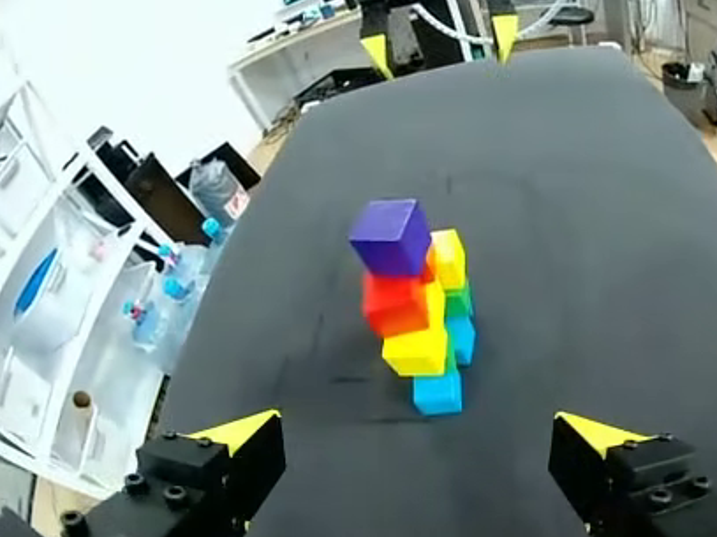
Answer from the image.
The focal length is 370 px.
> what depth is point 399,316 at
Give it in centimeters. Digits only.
20
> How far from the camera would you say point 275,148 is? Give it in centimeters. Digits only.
263
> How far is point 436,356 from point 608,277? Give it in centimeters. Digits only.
18
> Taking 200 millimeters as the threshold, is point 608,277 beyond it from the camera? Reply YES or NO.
YES
